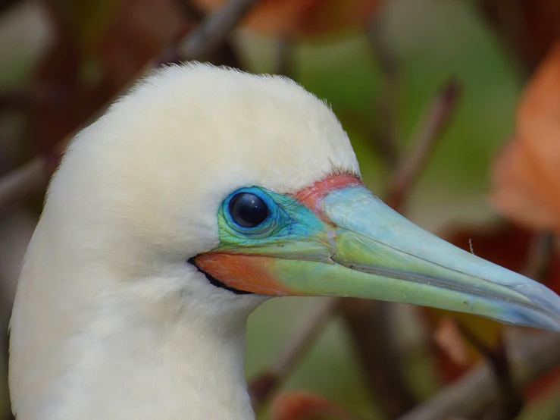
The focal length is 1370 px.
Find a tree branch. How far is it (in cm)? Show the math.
Pixel: (424, 143)
Edge pixels: (391, 205), (456, 81)
Apparent size = √((456 - 391)² + (205 - 81)²) = 140 px
Physical size ≈ 5.8 cm
Distance from the camera = focal length × physical size / apparent size = 1370 × 5.8 / 140 = 56.8 cm
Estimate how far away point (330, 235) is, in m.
0.410
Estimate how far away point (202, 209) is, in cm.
39.7
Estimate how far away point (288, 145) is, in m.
0.396
